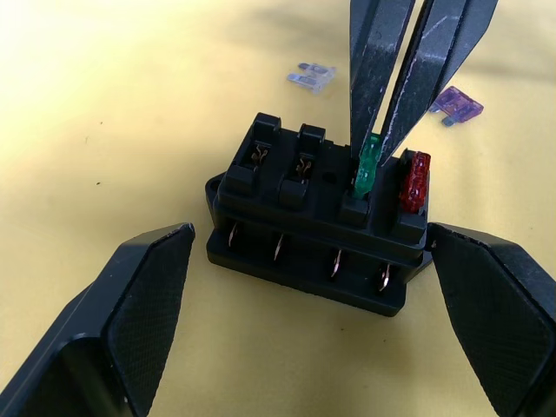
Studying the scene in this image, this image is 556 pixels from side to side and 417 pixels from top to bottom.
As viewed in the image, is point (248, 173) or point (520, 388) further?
point (248, 173)

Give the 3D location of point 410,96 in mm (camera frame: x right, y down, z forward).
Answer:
(37, -29, 90)

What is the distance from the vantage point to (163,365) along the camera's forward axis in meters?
0.078

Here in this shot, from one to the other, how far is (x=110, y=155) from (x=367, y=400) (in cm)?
13.2

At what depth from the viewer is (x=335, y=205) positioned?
0.099 meters

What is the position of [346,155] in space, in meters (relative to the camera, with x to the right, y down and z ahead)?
(0.023, -0.015, 0.109)

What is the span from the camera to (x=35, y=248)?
118 mm

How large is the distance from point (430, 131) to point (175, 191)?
118mm

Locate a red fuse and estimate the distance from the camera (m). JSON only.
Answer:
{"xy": [415, 181], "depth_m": 0.095}

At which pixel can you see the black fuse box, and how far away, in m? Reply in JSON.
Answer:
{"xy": [321, 234], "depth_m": 0.100}

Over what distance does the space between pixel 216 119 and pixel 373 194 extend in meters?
0.086

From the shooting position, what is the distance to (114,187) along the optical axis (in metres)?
0.134

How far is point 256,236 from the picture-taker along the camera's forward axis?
0.112m

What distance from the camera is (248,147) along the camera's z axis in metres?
0.107

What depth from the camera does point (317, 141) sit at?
0.107 meters

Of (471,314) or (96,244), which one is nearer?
(471,314)

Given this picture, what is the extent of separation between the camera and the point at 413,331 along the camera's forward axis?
0.351 ft

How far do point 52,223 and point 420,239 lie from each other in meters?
0.126

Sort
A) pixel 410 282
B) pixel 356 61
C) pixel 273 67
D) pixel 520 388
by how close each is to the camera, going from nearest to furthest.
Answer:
1. pixel 520 388
2. pixel 356 61
3. pixel 410 282
4. pixel 273 67
